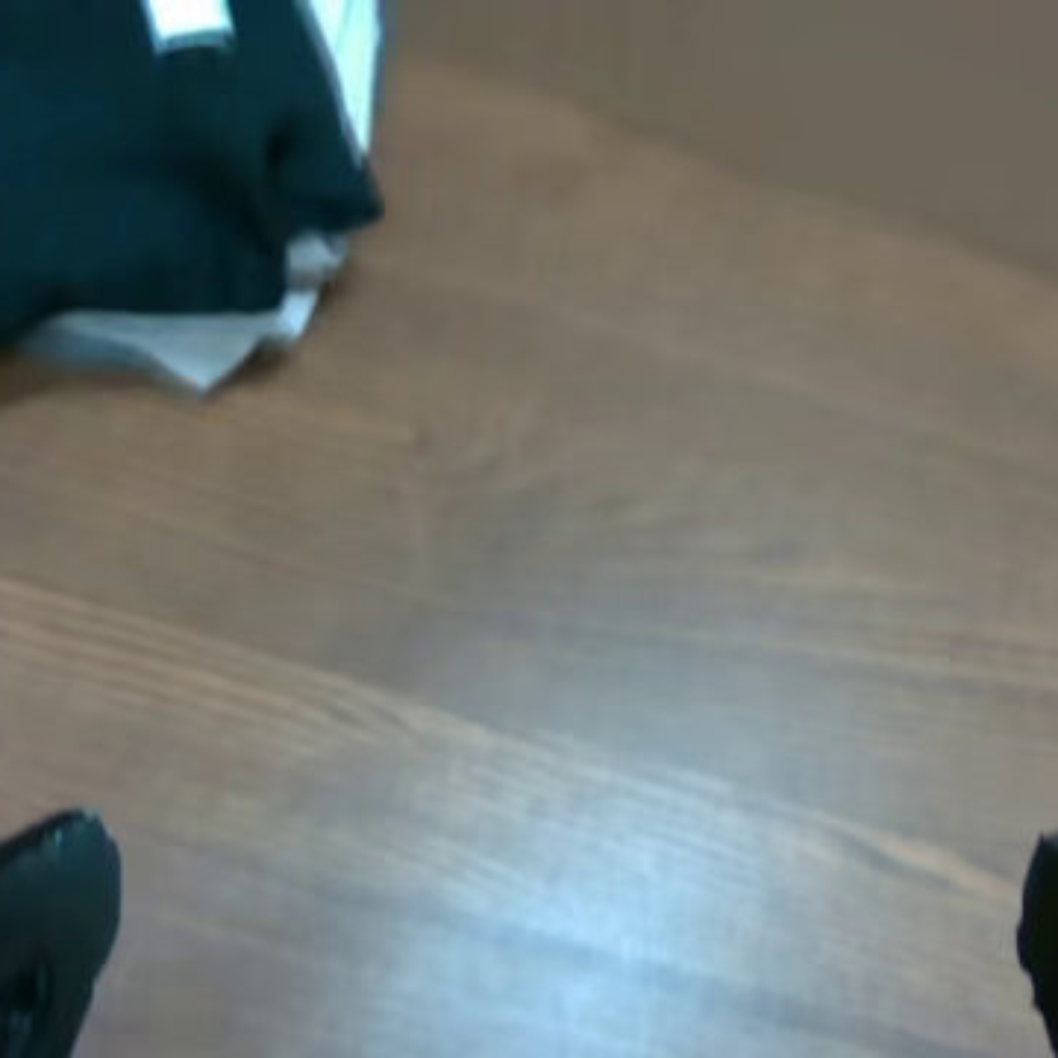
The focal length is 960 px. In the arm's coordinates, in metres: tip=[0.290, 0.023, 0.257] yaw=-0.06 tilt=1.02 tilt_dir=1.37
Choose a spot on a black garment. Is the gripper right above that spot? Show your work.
Black garment: at (19, 148)
Going straight down, the gripper lands at: (393, 1035)
Gap right in the picture ≈ -0.172 m
Gap up in the picture ≈ 0.277 m
Picture right, in the arm's axes = (cos(yaw), sin(yaw)) = (cos(-0.06), sin(-0.06)) = (0.998, -0.060)
Picture up, in the arm's axes = (-sin(yaw), cos(yaw)) = (0.060, 0.998)
Move = gap right × picture right + gap up × picture up = -0.172 × (0.998, -0.060) + 0.277 × (0.060, 0.998) = (-0.155, 0.287) m
New position = tip + move = (0.290, 0.023) + (-0.155, 0.287) = (0.135, 0.310) m
Length of the move = √((-0.155)² + 0.287²) = 0.326 m
Lined up (within 0.02 m)? 0.326 ≥ 0.02, so no
